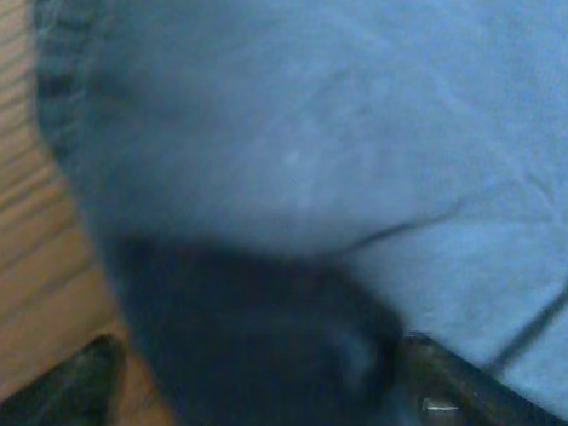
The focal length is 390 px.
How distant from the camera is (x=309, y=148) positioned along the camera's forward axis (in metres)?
0.12

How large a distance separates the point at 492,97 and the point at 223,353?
117mm

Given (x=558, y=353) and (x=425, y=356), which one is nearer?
(x=425, y=356)

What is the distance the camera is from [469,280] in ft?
0.38

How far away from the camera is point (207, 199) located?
0.351ft

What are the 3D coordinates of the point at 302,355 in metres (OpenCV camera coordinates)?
(0.005, 0.037, 0.101)

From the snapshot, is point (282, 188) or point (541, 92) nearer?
point (282, 188)

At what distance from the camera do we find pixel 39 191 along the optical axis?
0.11m

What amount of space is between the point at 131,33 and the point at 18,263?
7.3 cm

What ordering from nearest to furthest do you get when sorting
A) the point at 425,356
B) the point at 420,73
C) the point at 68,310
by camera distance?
the point at 425,356, the point at 68,310, the point at 420,73

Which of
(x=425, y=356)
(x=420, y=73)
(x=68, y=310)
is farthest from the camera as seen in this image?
(x=420, y=73)

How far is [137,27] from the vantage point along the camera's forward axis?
0.12 m

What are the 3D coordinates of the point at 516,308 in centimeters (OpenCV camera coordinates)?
(6.7, 2.7, 11.6)

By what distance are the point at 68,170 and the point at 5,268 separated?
0.102 ft

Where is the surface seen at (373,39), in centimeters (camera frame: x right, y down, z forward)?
(2.9, -5.7, 13.1)

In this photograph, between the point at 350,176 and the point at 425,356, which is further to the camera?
the point at 350,176

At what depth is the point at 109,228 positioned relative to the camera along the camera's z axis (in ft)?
0.34

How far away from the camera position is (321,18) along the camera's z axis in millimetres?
130

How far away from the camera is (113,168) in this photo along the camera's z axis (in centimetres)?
10.5

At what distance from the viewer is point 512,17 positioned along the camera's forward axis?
0.14 m

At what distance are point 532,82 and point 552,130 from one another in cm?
1.8

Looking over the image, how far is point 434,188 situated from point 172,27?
0.09m

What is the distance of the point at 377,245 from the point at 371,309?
0.058 feet
